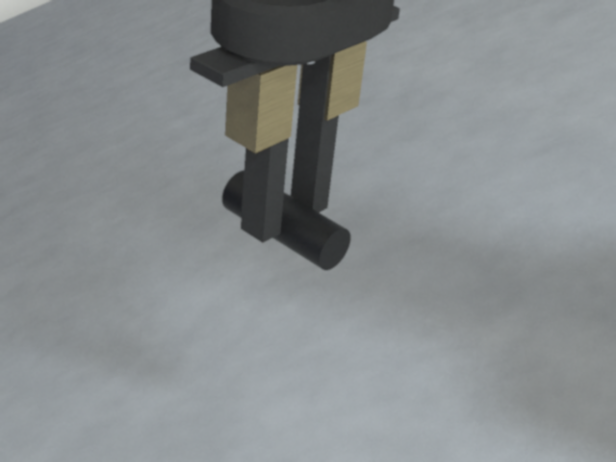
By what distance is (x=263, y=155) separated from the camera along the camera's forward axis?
431 millimetres

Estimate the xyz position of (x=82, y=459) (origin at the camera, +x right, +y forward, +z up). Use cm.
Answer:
(-15.9, 71.6, -16.1)

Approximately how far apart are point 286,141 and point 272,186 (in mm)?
21

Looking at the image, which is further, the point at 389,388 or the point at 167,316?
the point at 167,316

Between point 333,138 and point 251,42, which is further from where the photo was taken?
point 333,138

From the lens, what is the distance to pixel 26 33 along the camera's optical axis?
11.723ft

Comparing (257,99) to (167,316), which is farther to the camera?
(167,316)

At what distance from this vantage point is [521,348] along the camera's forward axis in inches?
24.33

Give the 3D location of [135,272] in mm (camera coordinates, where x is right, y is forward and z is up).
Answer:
(-171, 1005, -41)

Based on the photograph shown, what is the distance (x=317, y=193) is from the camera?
47.0cm

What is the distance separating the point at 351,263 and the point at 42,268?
0.459 metres

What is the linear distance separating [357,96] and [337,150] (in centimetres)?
63.2

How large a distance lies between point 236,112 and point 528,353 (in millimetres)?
282

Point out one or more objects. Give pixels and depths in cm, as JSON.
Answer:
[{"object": "cylinder", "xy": [298, 227], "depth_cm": 45.5}]

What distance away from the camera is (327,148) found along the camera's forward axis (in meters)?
0.459

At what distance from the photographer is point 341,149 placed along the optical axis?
3.555 ft

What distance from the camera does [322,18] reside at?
1.254ft

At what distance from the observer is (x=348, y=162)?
3.408ft
